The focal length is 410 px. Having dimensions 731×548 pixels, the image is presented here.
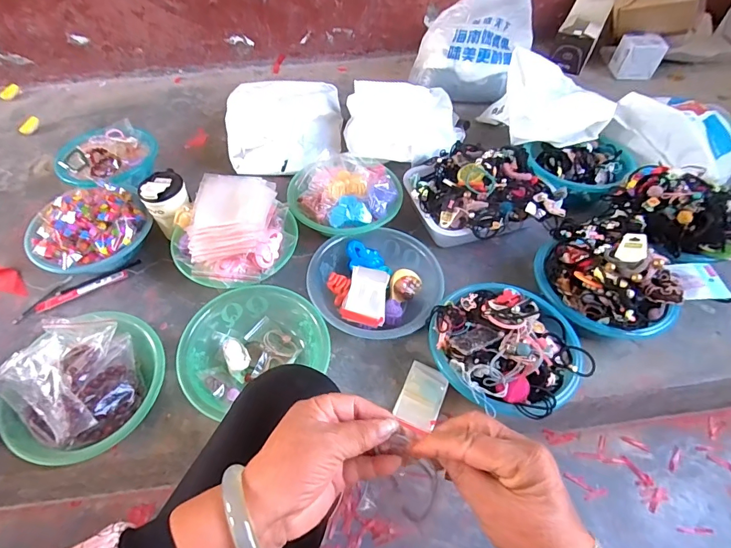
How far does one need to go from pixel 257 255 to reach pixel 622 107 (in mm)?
899

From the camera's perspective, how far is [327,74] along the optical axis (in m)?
1.393

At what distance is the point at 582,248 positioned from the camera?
769mm

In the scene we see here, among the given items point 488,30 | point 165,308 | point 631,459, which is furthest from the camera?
point 488,30

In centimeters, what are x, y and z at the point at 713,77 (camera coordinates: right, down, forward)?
(108.5, -61.9, 141.7)

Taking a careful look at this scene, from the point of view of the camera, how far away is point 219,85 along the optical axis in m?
1.267

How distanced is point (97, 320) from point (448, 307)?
577 millimetres

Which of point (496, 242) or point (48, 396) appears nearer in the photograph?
point (48, 396)

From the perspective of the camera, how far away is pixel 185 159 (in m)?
1.019

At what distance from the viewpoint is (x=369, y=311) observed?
72.2 cm

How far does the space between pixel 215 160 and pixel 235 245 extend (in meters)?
0.468

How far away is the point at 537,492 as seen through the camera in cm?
26.6

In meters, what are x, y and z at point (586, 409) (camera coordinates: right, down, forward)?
(0.376, 0.235, 0.754)

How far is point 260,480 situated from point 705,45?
185.7 centimetres

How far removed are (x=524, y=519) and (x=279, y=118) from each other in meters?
1.005

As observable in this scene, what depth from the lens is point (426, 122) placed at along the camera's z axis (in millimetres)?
1046

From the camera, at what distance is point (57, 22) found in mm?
1114

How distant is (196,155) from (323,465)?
97.4 centimetres

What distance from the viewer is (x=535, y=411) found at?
0.606m

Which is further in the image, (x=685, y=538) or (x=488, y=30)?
(x=488, y=30)

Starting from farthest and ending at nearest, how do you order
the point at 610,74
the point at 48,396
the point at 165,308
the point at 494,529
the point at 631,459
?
1. the point at 610,74
2. the point at 631,459
3. the point at 165,308
4. the point at 48,396
5. the point at 494,529

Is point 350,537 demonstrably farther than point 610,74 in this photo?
No

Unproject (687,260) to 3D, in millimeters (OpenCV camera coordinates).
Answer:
(574, -24, 807)
